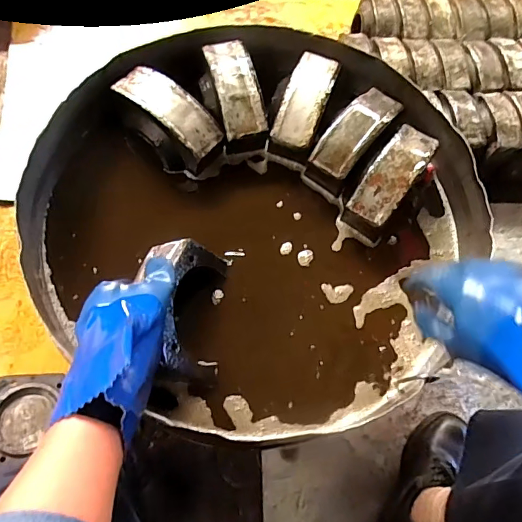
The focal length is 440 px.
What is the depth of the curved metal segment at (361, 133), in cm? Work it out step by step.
Endpoints: (384, 94), (321, 171)
Physical size ≈ 14.4 cm
Size in pixels = √((384 − 321)² + (171 − 94)²) = 99 px
Distance = focal length × physical size / size in pixels = 440 × 14.4 / 99 = 64.0 cm
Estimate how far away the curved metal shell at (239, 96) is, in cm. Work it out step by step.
Endpoints: (223, 42), (252, 150)
Physical size ≈ 16.5 cm
Size in pixels = √((252 − 223)² + (150 − 42)²) = 112 px
Distance = focal length × physical size / size in pixels = 440 × 16.5 / 112 = 64.8 cm
